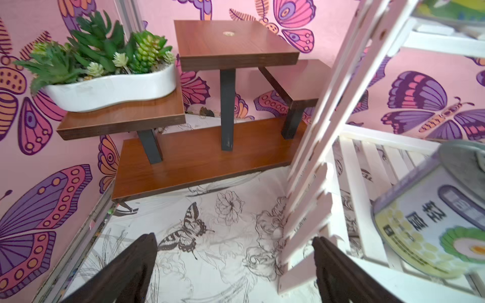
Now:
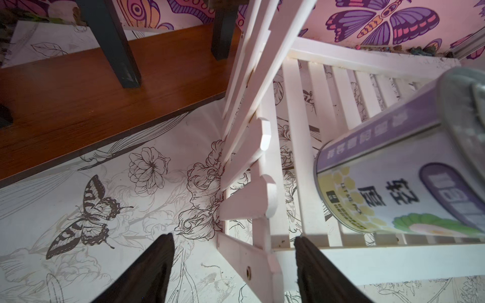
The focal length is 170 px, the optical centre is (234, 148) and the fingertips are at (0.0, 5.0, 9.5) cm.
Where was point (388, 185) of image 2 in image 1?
[424, 208]
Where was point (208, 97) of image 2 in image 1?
[277, 163]
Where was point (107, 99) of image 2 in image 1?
[211, 155]
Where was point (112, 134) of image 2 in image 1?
[209, 177]
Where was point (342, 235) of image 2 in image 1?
[404, 270]
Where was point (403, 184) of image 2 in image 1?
[432, 205]
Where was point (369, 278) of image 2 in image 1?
out of view
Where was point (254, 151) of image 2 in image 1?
[321, 181]
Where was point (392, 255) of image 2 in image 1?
out of view
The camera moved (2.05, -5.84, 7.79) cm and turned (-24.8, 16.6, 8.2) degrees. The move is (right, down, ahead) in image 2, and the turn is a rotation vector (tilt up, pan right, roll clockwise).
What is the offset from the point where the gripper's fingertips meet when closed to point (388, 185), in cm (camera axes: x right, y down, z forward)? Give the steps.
Same point in image 1: (424, 208)
Lens distortion: small
With the camera's turn undone = (424, 208) rotated by (24.8, -16.6, -8.2) degrees = (337, 109)
Shift in y = 109 - 185 = -76 px
Pixels from centre = 109 - 148 = -39 px
Depth = (focal length · move down - pixels from centre · move ahead) / shift = (170 · (-5.84) - (-39) · 7.79) / (-76) = (-992.8 - (-303.81)) / (-76) = -688.99 / (-76) = 9.1 cm
Right of the camera = (x - centre x) · depth / focal length = (388 - 234) · 9.1 / 170 = 8.2 cm
Down from the camera = (y - centre y) · depth / focal length = (185 - 148) · 9.1 / 170 = 2.0 cm
Offset = (right, down, depth) - fingertips = (8.2, 2.0, 9.1) - (0.0, 5.0, 9.5) = (8.2, -3.0, -0.4) cm
Would the fingertips close on that exact spot? no
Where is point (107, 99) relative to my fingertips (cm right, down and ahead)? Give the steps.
Same point in image 1: (211, 155)
Lens distortion: small
With the camera's turn undone = (211, 155) rotated by (24.8, -16.6, -8.2) degrees = (148, 83)
Shift in x = 148 - 107 = 41 px
Pixels from centre = 148 - 234 = -86 px
Depth = (focal length · move right - pixels from centre · move ahead) / shift = (170 · 2.05 - (-86) · 7.79) / 41 = (348.5 - (-669.94)) / 41 = 1018.44 / 41 = 24.8 cm
Right of the camera ≈ -18.4 cm
Down from the camera ≈ -6.7 cm
Offset = (right, down, depth) - fingertips = (-18.4, -6.7, 24.8) - (0.0, 5.0, 9.5) = (-18.4, -11.7, 15.3) cm
Would the fingertips close on that exact spot? no
